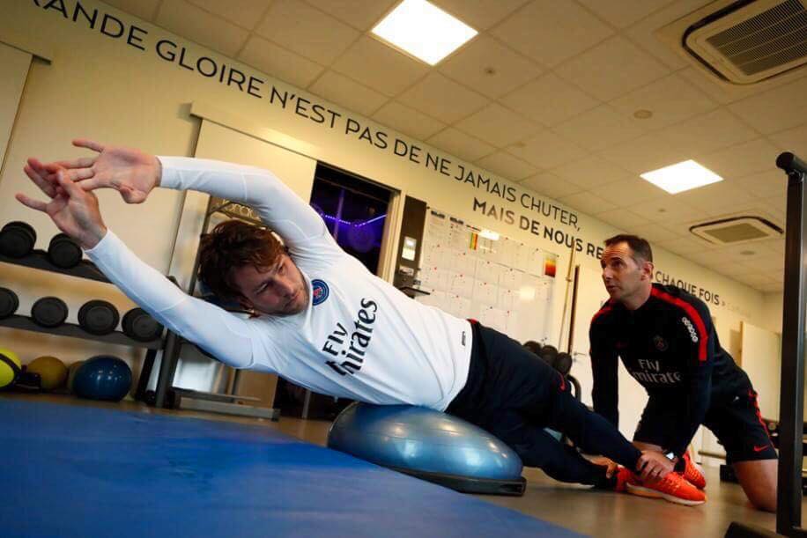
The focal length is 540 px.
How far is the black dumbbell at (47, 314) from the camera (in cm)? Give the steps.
Opposite edges: (30, 312), (68, 312)
Physical size ≈ 21.5 cm
Size in the image = 68 − 30 = 38 px
Distance = focal length × physical size ÷ size in the image = 540 × 21.5 ÷ 38 = 305.5 cm
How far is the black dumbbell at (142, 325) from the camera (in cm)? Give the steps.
Opposite edges: (121, 327), (163, 327)
Physical size ≈ 25.8 cm
Size in the image = 163 − 121 = 42 px
Distance = focal length × physical size ÷ size in the image = 540 × 25.8 ÷ 42 = 331.7 cm
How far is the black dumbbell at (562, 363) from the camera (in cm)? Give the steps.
Opposite edges: (563, 351), (563, 375)
Physical size ≈ 20.4 cm
Size in the image = 375 − 351 = 24 px
Distance = focal length × physical size ÷ size in the image = 540 × 20.4 ÷ 24 = 459.0 cm
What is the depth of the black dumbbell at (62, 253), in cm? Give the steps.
Opposite edges: (61, 233), (61, 268)
Physical size ≈ 20.6 cm
Size in the image = 268 − 233 = 35 px
Distance = focal length × physical size ÷ size in the image = 540 × 20.6 ÷ 35 = 317.8 cm
